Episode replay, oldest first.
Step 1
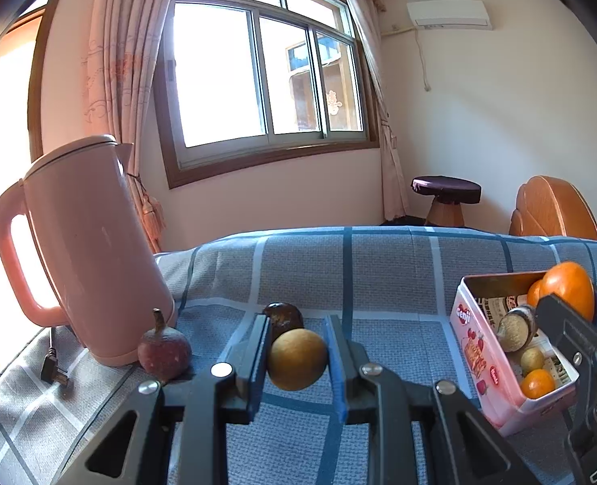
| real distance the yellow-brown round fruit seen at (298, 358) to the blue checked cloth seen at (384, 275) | 189mm. |
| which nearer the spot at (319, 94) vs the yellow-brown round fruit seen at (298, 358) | The yellow-brown round fruit seen at (298, 358). |
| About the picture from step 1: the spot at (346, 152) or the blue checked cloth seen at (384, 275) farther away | The spot at (346, 152). |
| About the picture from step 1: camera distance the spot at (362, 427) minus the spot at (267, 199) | -1165mm. |
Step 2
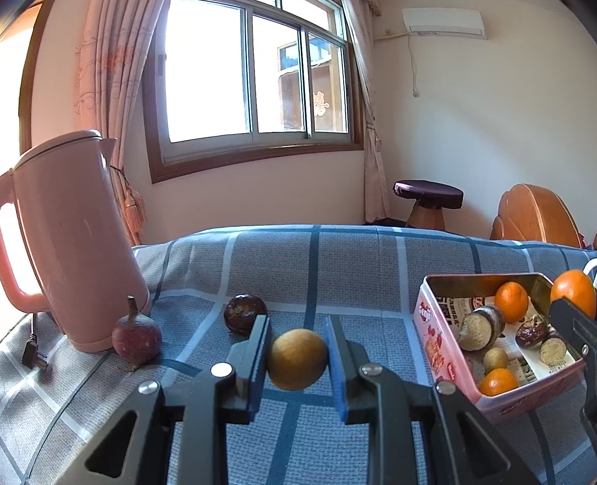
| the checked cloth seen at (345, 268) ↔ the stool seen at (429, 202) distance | 1780mm. |
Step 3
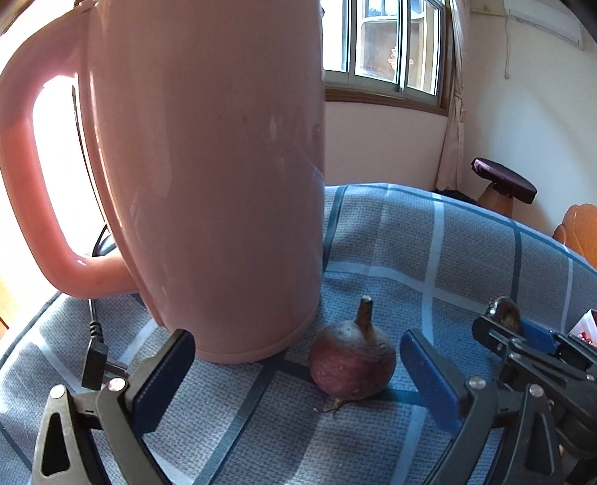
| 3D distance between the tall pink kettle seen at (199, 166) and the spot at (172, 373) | 84mm. |
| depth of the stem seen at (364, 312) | 126mm. |
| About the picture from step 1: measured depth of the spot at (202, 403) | 56mm. |
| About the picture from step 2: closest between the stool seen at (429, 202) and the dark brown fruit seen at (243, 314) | The dark brown fruit. |
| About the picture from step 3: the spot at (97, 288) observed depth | 111mm. |
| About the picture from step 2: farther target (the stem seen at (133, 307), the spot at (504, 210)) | The spot at (504, 210). |
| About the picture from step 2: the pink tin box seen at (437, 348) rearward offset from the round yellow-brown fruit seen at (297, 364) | 74mm. |
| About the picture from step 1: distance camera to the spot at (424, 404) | 59mm. |
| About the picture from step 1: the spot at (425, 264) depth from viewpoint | 250mm. |
